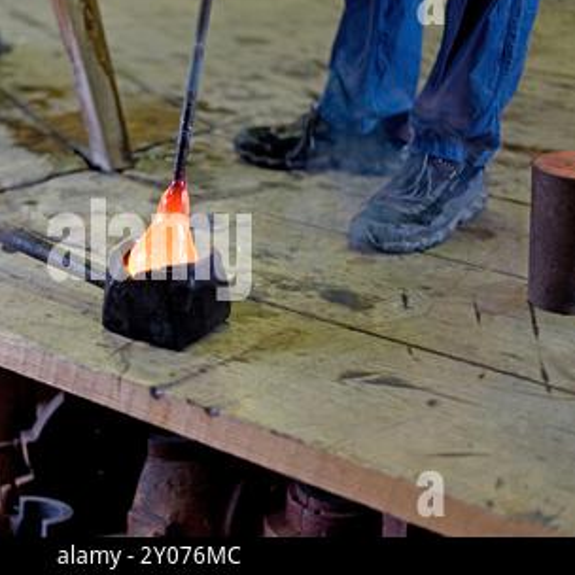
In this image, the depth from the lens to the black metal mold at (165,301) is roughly 2.31m.
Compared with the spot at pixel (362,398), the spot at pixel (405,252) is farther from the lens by 0.39m.
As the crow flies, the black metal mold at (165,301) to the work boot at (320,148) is 0.80m.
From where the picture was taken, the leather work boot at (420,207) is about 2.67m away.
